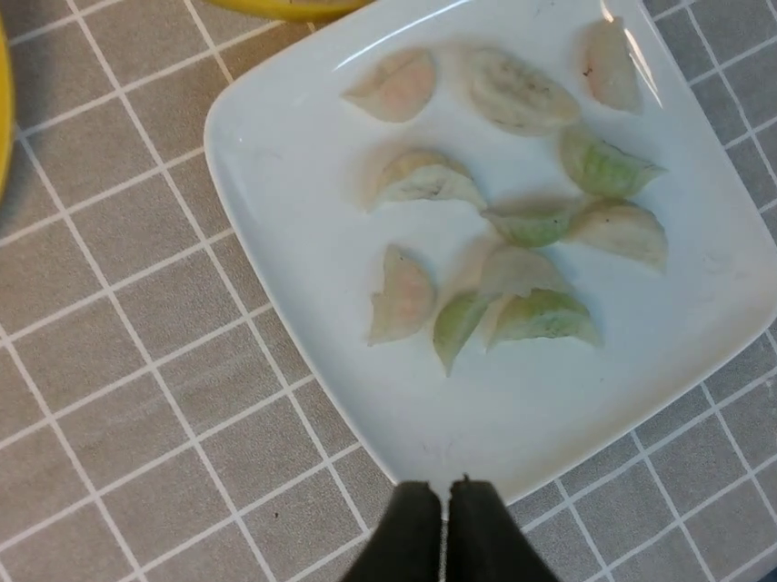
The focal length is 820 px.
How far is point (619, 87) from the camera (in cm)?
41.6
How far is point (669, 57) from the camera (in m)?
0.418
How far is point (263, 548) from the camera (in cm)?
37.7
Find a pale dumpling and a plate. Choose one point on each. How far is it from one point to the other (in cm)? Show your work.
Pale dumpling: pixel (391, 93), depth: about 38.9 cm
Plate: pixel (536, 400), depth: about 39.4 cm
Offset in the image plane: about 16.2 cm
Depth offset = 39.4 - 38.9 = 0.5 cm
Distance = sqrt(offset in the image plane^2 + depth offset^2) = sqrt(16.2^2 + 0.5^2) = 16.2 cm
